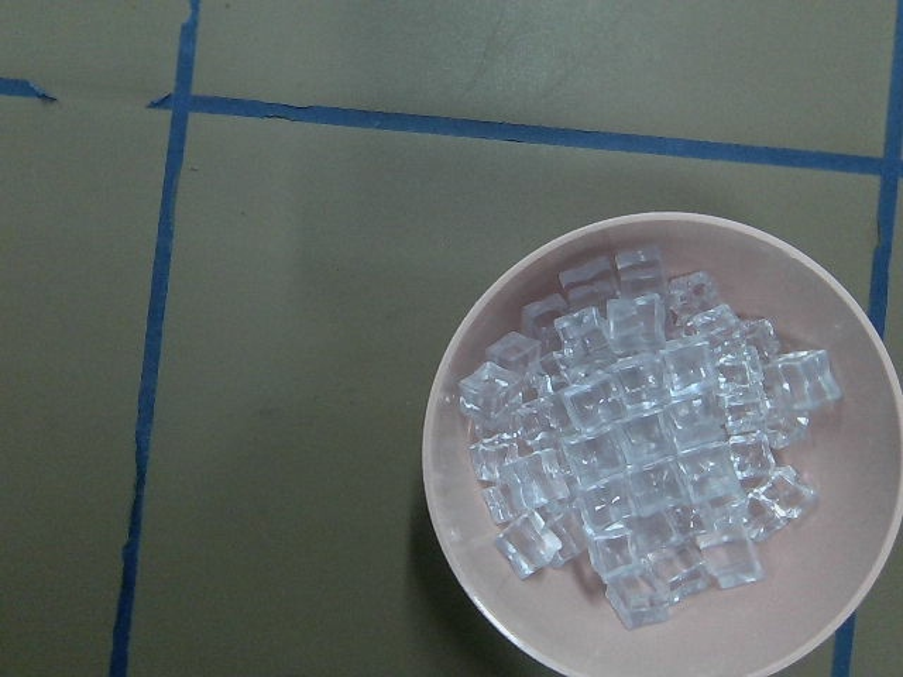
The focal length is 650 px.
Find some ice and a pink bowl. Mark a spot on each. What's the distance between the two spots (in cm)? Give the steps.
Ice: at (528, 543), depth ~ 32.2 cm
Pink bowl: at (823, 563), depth ~ 29.3 cm
Difference in the image plane ~ 13.0 cm
Depth difference = 32.2 - 29.3 = 2.9 cm
Straight-line distance = sqrt(difference in the image plane**2 + depth difference**2) = sqrt(13.0**2 + 2.9**2) = 13.3 cm
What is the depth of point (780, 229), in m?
0.37
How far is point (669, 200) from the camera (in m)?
0.37
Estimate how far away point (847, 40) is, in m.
0.36
